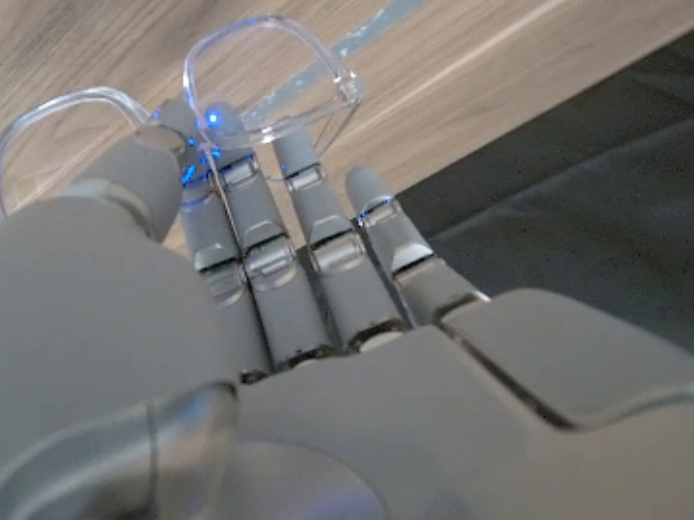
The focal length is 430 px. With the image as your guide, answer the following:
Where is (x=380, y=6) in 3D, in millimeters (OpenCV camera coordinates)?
(20, -161, 311)

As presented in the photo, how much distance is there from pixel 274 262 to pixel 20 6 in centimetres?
21.1

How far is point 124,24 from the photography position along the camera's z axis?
0.232m

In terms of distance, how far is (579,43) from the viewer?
452 millimetres

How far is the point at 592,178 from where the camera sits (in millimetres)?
503

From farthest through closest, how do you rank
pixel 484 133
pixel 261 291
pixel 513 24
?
pixel 484 133 → pixel 513 24 → pixel 261 291

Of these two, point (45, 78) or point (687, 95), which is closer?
point (45, 78)

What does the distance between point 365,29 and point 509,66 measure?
0.175m

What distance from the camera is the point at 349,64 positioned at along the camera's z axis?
0.343 metres

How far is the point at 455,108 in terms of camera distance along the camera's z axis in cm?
45.9

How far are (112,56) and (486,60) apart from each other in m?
0.316

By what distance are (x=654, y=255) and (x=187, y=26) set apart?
1.469ft

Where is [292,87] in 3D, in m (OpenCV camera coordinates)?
(-0.045, -0.124, 0.334)

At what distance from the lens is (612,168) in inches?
19.70

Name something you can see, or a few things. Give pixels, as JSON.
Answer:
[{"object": "glasses", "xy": [218, 87]}]

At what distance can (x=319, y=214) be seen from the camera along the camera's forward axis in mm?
136

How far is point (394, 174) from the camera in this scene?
1.706ft

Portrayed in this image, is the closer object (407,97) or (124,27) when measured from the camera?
(124,27)
